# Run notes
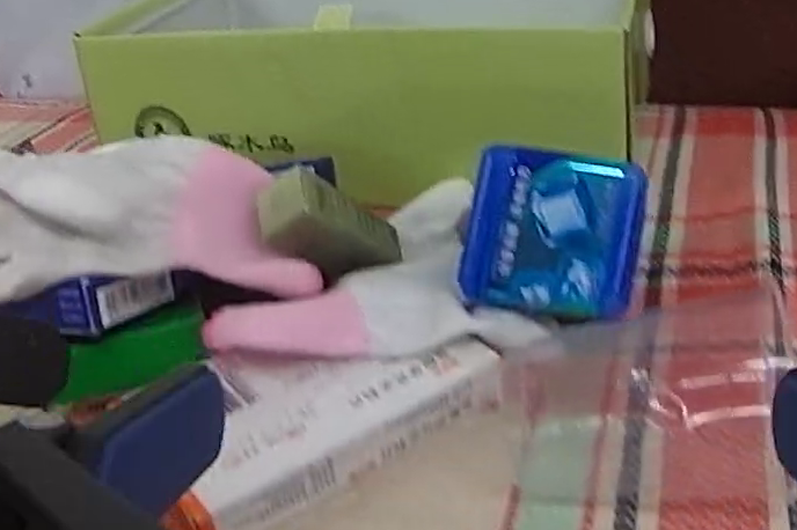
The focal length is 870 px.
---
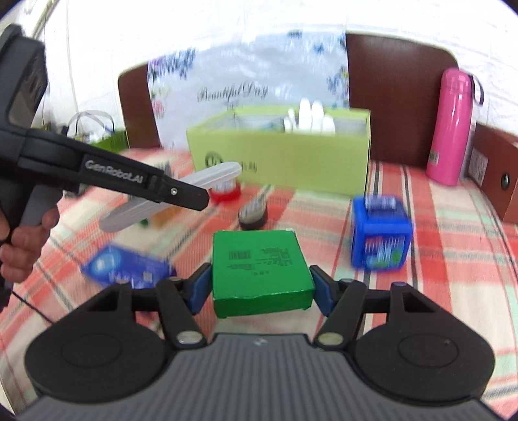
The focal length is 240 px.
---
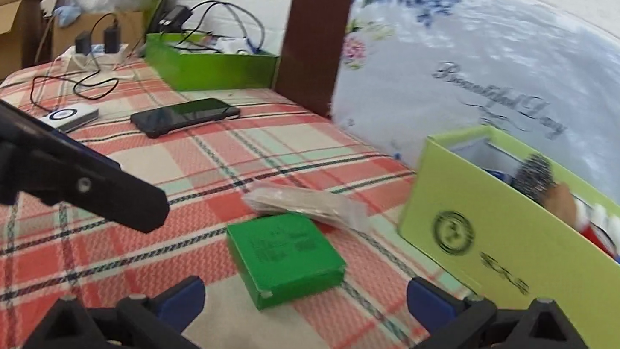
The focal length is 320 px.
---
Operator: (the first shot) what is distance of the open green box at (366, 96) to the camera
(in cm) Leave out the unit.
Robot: 38.5
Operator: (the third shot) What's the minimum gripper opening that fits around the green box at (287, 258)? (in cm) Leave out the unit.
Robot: 6.2
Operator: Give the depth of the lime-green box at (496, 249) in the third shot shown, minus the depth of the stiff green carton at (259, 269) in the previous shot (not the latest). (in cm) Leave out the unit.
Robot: 7.6
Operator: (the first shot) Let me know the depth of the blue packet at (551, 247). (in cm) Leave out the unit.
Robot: 29.0
